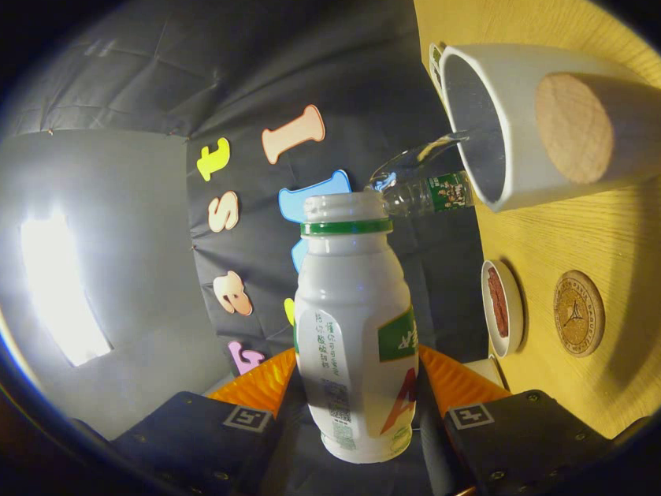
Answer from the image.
true distance the spot at (425, 291) to the round cork coaster at (578, 313) (centimetres) = 60.9
true distance the spot at (508, 242) to the spot at (382, 76) (centimetres) = 79.2
true distance the spot at (324, 372) to the spot at (283, 229) (centimetres) = 91.3
true distance the spot at (163, 352) to the spot at (219, 206) (centimetres) = 105.3
the round cork coaster at (578, 313) depth (from camera) (centimetres) = 12.0
sensor-to-spot at (283, 229) distance (centimetres) = 98.0
